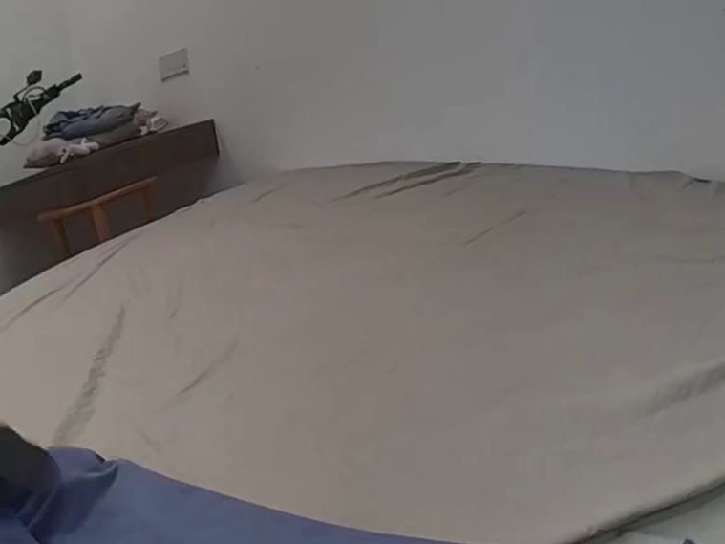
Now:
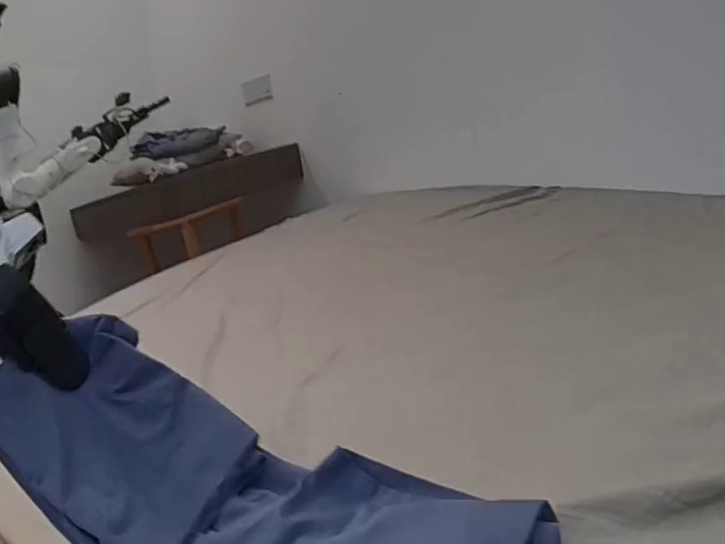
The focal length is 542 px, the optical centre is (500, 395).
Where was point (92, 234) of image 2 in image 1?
[3, 219]
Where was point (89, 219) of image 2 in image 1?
[0, 203]
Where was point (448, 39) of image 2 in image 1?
[369, 11]
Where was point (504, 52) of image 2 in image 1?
[427, 24]
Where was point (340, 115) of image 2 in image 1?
[257, 89]
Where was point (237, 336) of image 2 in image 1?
[135, 328]
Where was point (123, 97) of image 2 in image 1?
[35, 76]
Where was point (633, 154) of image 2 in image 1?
[557, 130]
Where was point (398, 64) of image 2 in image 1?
[317, 36]
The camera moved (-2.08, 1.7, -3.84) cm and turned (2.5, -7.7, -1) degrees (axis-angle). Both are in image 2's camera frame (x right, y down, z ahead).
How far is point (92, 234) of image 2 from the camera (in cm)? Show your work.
Match in image 1: (3, 219)
Lens distortion: too large to triangulate
Depth by eye ≈ 176.6 cm
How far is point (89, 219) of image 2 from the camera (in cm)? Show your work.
Match in image 1: (0, 203)
Lens distortion: too large to triangulate
Depth by eye ≈ 172.4 cm
